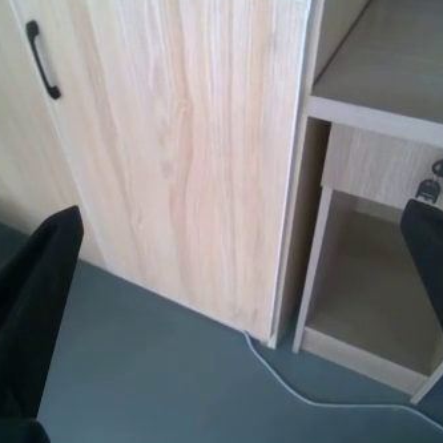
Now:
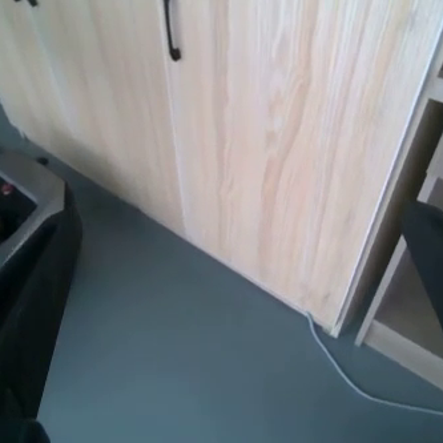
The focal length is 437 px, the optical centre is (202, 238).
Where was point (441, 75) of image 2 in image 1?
[313, 93]
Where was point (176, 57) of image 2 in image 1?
[56, 96]
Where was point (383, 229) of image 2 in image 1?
[294, 244]
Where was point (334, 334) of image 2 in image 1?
[271, 346]
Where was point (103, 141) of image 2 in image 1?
[4, 185]
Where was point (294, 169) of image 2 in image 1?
[197, 195]
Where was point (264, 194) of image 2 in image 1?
[174, 222]
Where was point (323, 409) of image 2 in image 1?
[270, 425]
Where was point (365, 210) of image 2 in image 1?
[272, 228]
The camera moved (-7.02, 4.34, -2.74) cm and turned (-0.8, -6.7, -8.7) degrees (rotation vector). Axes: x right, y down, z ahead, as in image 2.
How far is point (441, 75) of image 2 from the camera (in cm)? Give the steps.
Same point in image 1: (313, 93)
Lens distortion: small
With the camera's turn undone = (313, 93) rotated by (0.8, 6.7, 8.7) degrees = (392, 103)
Shift in x = 392 - 441 = -49 px
Pixels from centre = 392 - 202 = 190 px
Depth = (focal length * move right - pixels from centre * move ahead) / shift = (437 * (-7.02) - 190 * (-2.74)) / (-49) = (-3067.74 - (-520.6)) / (-49) = -2547.14 / (-49) = 52.0 cm
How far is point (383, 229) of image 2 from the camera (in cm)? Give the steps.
Same point in image 1: (294, 244)
Lens distortion: small
With the camera's turn undone = (294, 244) rotated by (0.8, 6.7, 8.7) degrees = (347, 256)
Shift in x = 347 - 383 = -36 px
Pixels from centre = 347 - 202 = 145 px
Depth = (focal length * move right - pixels from centre * move ahead) / shift = (437 * (-7.02) - 145 * (-2.74)) / (-36) = (-3067.74 - (-397.3)) / (-36) = -2670.44 / (-36) = 74.2 cm
